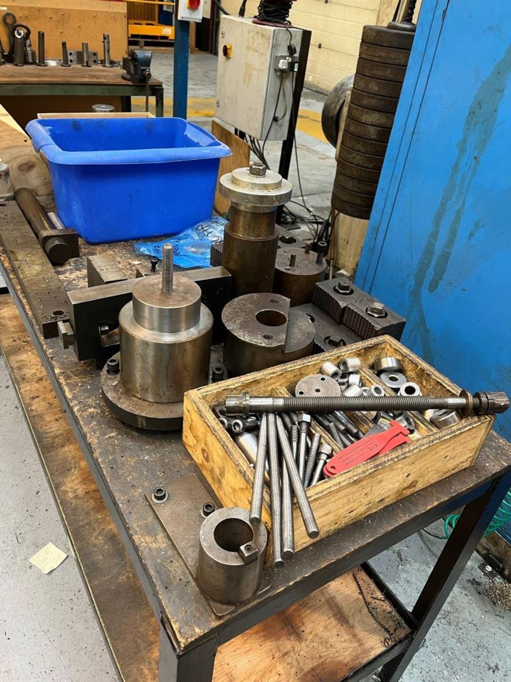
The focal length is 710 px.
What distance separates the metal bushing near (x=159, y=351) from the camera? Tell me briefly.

Roughly 34.7 in.

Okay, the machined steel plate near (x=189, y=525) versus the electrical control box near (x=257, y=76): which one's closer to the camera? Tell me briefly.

That's the machined steel plate.

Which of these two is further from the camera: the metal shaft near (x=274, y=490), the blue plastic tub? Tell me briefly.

That would be the blue plastic tub.

